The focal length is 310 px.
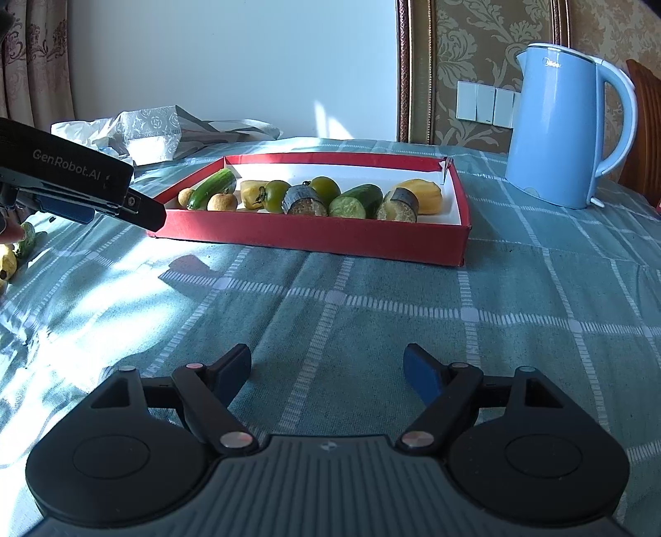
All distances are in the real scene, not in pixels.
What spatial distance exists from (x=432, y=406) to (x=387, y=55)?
0.752 meters

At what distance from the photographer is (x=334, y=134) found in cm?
74.8

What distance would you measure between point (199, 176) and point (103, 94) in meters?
0.950

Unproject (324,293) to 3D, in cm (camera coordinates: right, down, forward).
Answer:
(-0.3, 1.3, 20.7)

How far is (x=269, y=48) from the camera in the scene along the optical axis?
628mm

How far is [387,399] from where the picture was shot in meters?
0.142

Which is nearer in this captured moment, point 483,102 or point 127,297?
point 127,297

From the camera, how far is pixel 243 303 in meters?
0.203

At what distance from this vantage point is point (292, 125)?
2.478ft

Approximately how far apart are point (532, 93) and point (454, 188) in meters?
0.225

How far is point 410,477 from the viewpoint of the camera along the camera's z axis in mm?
45

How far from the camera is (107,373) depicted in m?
0.150

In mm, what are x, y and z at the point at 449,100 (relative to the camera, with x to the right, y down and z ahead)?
(261, -375, 553)

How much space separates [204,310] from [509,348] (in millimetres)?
198

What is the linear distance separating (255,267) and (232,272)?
0.060 ft

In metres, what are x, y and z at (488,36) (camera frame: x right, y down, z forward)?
(0.341, -0.506, 0.439)

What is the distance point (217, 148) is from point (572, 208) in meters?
0.673

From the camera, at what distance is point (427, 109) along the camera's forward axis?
0.573 m

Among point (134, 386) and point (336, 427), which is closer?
point (134, 386)

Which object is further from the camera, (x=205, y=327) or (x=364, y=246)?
(x=364, y=246)

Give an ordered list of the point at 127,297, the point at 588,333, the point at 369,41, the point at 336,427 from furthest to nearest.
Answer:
the point at 369,41
the point at 127,297
the point at 588,333
the point at 336,427

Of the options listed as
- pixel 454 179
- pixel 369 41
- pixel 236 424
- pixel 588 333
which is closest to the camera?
pixel 236 424

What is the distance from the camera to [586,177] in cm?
30.2
